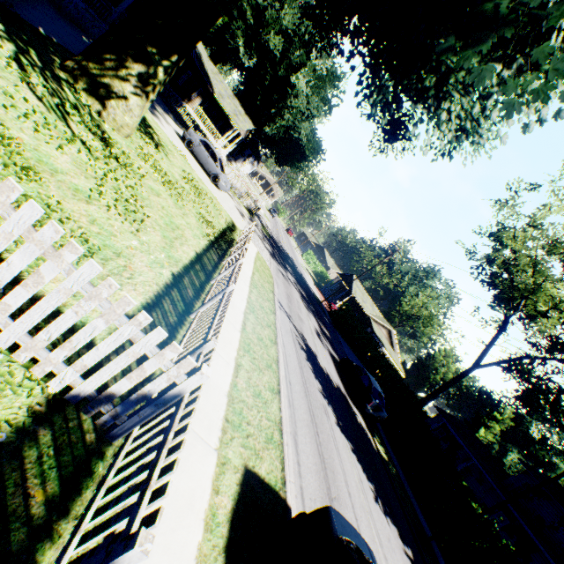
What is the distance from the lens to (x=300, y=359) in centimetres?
1252

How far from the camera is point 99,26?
15.6m

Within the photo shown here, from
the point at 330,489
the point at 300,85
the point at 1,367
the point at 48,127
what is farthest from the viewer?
the point at 300,85

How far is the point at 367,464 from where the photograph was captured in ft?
37.9

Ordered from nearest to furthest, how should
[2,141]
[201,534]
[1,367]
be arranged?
[1,367], [201,534], [2,141]

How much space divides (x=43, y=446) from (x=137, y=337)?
133 cm

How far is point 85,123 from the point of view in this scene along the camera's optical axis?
26.9 feet

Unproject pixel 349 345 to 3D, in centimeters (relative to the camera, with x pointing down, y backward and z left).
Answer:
(823, -3681, -880)

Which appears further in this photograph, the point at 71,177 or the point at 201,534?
the point at 71,177

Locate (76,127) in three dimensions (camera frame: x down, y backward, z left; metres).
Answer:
(-4.16, -7.59, 5.54)

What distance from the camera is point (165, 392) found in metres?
3.24

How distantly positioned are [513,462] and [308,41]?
297 feet

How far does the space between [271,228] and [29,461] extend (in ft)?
138

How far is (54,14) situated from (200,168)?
389 inches

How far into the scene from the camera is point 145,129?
14.0m

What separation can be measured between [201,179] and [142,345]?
17.6m

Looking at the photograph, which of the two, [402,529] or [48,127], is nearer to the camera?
[48,127]

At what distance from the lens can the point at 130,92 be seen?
9719mm

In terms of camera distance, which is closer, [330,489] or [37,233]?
[37,233]

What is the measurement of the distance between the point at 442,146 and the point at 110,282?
11.3 m

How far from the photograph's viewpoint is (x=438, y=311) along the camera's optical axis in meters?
68.4

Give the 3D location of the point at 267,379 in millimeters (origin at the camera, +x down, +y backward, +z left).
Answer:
(2765, -8008, 413)

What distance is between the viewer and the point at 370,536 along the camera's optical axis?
307 inches
